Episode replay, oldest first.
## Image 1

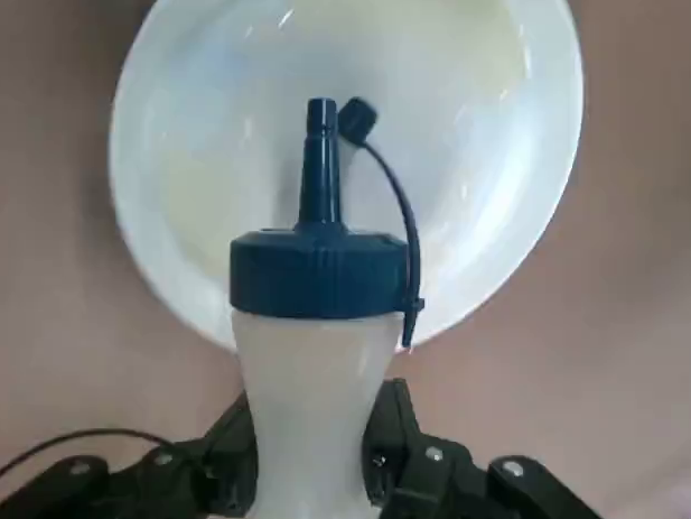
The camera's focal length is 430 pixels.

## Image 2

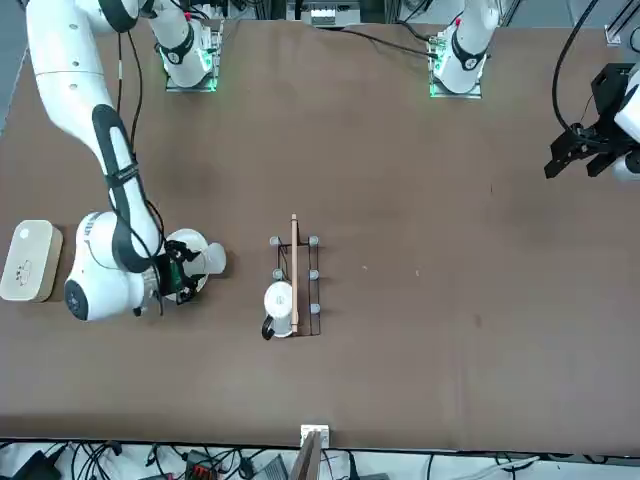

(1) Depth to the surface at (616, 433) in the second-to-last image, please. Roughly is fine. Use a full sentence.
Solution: Looking through the camera, the surface at (616, 433) in the second-to-last image is about 42 cm away.
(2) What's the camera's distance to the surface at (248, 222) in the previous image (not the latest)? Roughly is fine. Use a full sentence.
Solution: Measured from the camera, the surface at (248, 222) in the previous image (not the latest) is 18 cm away.
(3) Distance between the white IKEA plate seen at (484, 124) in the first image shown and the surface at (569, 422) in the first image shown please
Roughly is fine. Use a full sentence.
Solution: From the white IKEA plate seen at (484, 124) in the first image shown to the surface at (569, 422) in the first image shown it is 31 cm.
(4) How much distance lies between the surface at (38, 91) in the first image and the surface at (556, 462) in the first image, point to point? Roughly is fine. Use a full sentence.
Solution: The surface at (556, 462) in the first image lies at a distance from the surface at (38, 91) in the first image of about 48 cm.
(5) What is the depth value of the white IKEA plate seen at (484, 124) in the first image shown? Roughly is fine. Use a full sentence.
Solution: From the lens, the white IKEA plate seen at (484, 124) in the first image shown is about 18 cm away.
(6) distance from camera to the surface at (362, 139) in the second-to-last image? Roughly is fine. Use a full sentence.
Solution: Looking through the camera, the surface at (362, 139) in the second-to-last image is about 17 cm away.
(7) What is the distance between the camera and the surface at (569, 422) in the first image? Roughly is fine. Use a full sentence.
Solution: The estimated depth of the surface at (569, 422) in the first image from the camera is 38 cm.
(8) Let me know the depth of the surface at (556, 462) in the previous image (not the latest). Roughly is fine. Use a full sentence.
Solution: The z-distance from the camera to the surface at (556, 462) in the previous image (not the latest) is 41 cm.
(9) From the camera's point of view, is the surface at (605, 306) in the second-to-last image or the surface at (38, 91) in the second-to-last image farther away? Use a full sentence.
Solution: Between the surface at (605, 306) in the second-to-last image and the surface at (38, 91) in the second-to-last image, the one that lies farther from the camera is the surface at (605, 306) in the second-to-last image.
